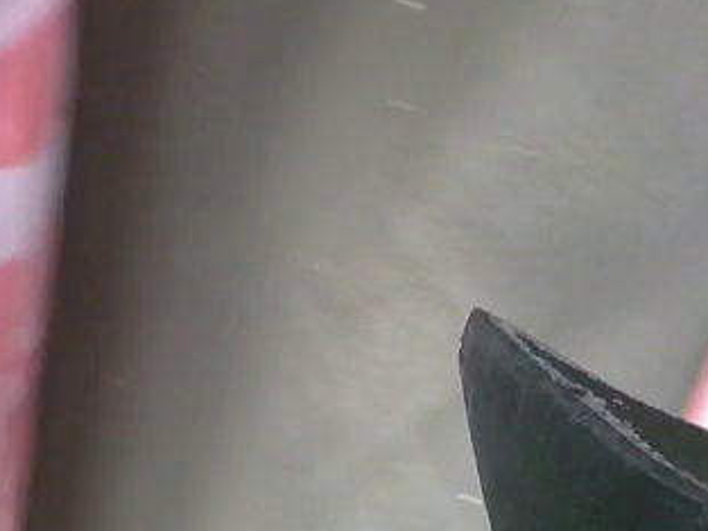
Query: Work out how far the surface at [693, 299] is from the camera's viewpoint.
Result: 282 millimetres
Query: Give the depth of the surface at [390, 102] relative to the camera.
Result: 310 millimetres
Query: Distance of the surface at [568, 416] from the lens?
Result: 108 millimetres
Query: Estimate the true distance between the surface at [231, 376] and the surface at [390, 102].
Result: 119 millimetres
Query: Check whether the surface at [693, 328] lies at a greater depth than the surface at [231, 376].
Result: no
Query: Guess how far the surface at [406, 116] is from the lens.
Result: 308 millimetres
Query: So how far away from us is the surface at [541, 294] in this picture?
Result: 297 millimetres
